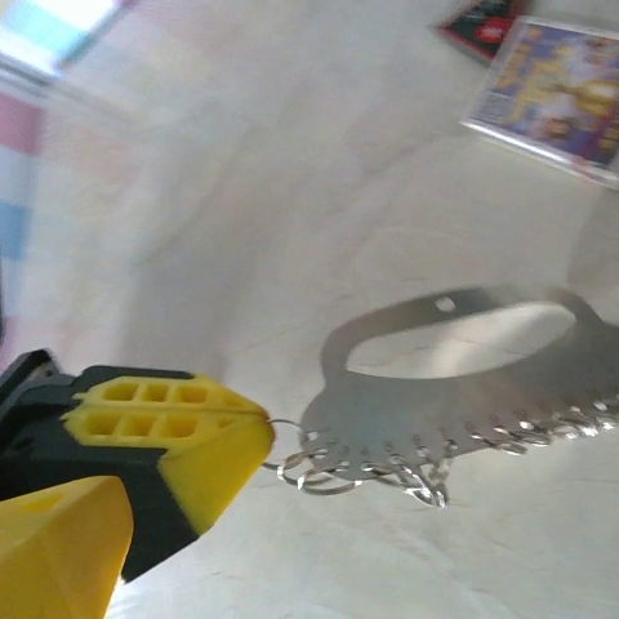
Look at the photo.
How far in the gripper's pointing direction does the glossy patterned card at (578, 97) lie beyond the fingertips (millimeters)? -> 182
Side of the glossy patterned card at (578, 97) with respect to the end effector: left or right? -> right
